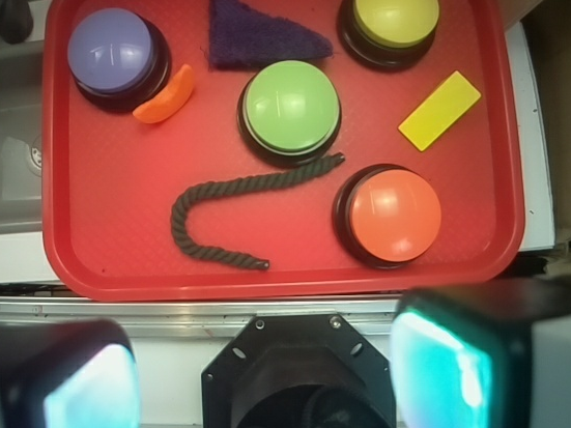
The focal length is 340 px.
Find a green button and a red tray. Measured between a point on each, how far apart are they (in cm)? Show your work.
Green button: at (291, 108), depth ≈ 26.9 cm
Red tray: at (88, 262), depth ≈ 29.3 cm
Gap across the image ≈ 21.5 cm
Depth gap = 29.3 − 26.9 = 2.4 cm
Total distance = √(gap across the image² + depth gap²) = √(21.5² + 2.4²) = 21.6 cm
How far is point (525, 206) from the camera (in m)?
0.303
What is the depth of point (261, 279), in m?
0.291
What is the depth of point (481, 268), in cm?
29.0
